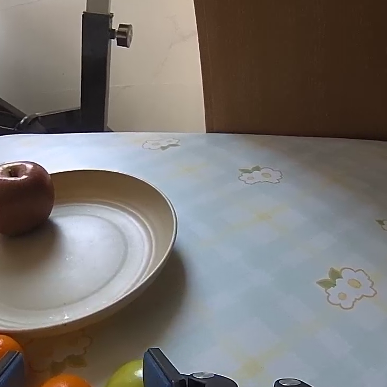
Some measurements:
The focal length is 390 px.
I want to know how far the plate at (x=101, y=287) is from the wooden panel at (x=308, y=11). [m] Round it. Just about 0.41 m.
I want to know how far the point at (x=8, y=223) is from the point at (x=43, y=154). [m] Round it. Just about 0.20 m.
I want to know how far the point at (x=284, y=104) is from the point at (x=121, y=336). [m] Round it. Just about 0.39 m.
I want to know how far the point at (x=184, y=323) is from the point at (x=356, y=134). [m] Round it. Just about 0.41 m.
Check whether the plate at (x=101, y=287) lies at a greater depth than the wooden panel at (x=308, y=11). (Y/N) N
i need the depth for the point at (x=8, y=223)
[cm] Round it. Approximately 30 cm.
